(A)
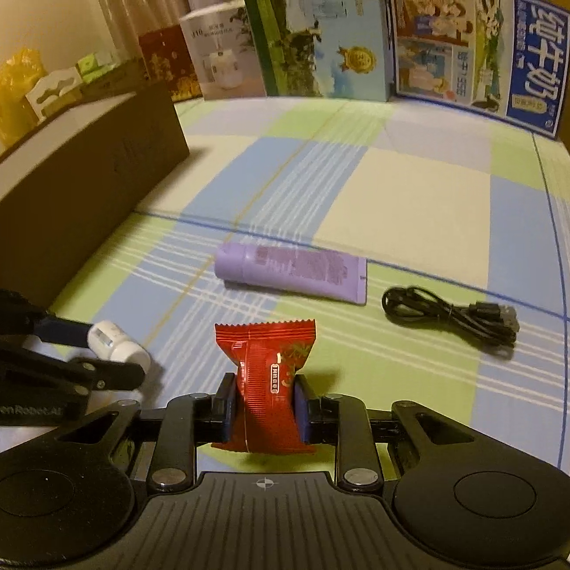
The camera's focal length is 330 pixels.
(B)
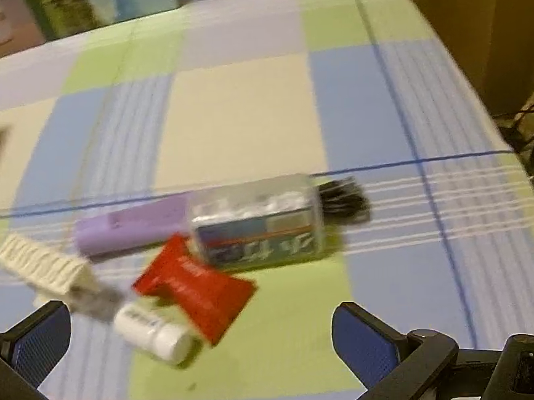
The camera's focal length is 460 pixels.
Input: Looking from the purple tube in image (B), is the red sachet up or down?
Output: down
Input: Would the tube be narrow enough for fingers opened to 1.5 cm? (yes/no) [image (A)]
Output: no
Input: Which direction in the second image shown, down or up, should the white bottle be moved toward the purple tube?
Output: up
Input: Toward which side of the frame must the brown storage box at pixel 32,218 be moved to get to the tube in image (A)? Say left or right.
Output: right
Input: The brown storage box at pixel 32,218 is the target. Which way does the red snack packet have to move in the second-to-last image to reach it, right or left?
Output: left
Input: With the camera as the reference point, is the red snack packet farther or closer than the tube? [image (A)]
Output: closer
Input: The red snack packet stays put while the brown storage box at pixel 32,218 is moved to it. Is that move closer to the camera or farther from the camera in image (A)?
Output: closer
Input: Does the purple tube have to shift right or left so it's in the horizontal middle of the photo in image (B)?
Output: right
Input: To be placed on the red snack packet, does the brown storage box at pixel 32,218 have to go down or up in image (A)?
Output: down
